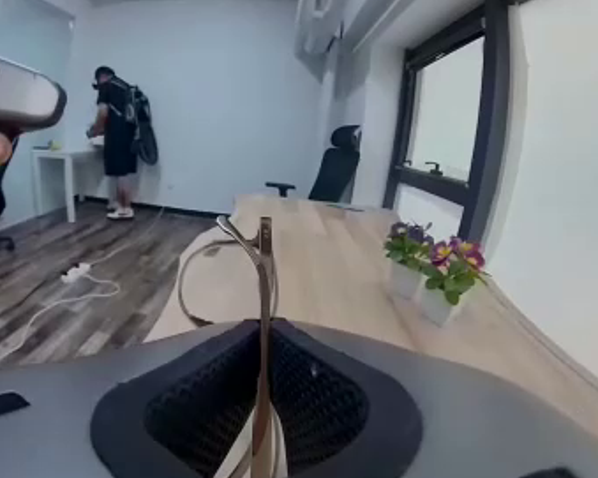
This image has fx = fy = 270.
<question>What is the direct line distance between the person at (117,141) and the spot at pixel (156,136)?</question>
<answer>Approximately 0.45m.</answer>
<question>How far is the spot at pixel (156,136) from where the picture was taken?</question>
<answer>Approximately 2.56m.</answer>
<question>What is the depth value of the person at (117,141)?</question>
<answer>Approximately 2.27m.</answer>
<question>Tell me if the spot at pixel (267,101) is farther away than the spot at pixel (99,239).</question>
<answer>Yes.</answer>
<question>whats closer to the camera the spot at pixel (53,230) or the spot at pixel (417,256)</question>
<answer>The spot at pixel (417,256).</answer>
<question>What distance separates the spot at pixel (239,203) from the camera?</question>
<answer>Approximately 1.08m.</answer>
